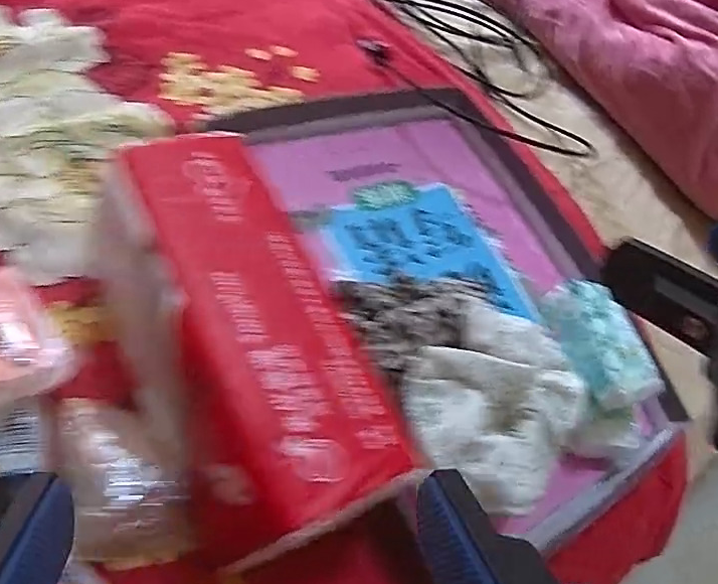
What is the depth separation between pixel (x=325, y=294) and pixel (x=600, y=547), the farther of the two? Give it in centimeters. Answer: 8.3
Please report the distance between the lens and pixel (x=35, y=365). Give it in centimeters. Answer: 23.0
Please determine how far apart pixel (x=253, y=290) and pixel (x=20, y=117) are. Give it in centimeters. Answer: 23.2
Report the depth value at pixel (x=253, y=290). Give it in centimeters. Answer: 24.0
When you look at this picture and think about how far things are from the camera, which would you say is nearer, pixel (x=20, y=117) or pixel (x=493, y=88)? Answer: pixel (x=20, y=117)
